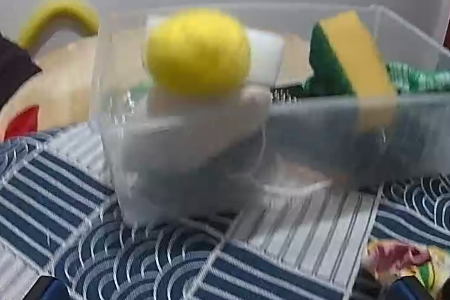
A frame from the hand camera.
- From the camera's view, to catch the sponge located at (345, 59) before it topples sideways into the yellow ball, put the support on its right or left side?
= left
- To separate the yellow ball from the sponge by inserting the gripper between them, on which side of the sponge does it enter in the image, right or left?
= left
